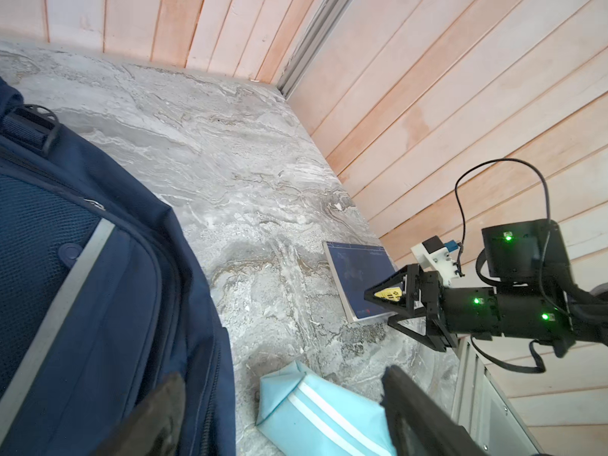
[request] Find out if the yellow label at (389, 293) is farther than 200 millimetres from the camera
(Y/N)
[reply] Y.
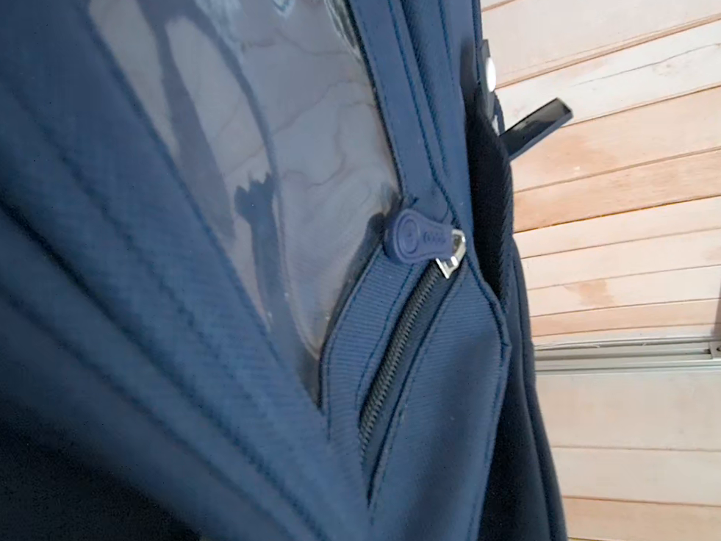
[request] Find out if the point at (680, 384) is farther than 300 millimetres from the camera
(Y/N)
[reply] Y.
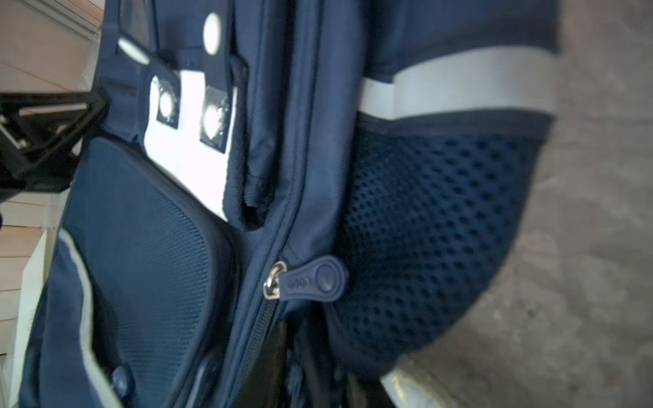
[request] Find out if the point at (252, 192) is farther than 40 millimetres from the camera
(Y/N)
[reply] Y.
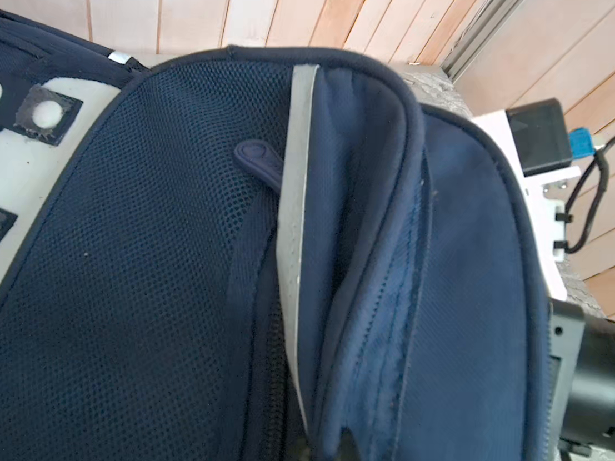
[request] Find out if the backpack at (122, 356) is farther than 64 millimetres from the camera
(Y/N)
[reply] Y.
